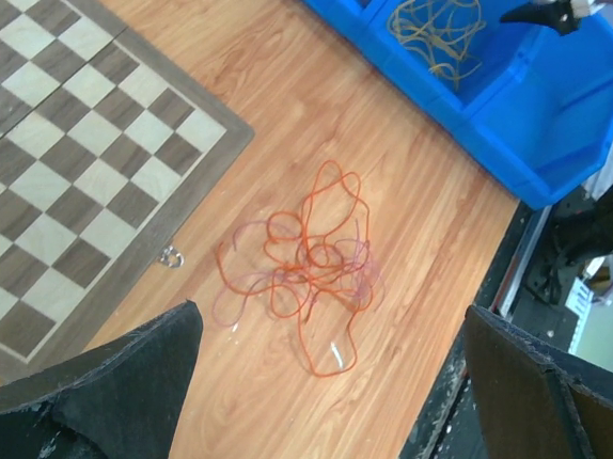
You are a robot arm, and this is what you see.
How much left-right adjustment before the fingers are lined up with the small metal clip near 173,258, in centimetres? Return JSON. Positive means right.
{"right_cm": -14.2}
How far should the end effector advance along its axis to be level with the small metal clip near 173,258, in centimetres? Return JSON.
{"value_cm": 17.9}
